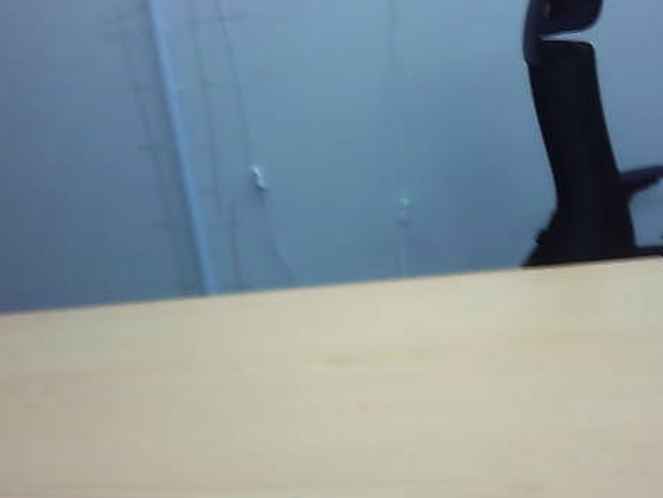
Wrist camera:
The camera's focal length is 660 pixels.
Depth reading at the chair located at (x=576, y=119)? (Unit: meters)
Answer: Looks like 1.26 meters.
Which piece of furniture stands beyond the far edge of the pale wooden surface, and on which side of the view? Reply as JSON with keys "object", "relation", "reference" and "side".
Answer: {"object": "black chair", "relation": "behind", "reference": "pale wooden surface", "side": "right"}
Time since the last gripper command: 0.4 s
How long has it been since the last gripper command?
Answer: 0.4 s
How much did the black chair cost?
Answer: The photo can't tell me what the chair cost.
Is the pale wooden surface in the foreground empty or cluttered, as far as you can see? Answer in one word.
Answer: Empty
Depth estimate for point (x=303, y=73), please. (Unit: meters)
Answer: Somewhere near 1.93 meters.
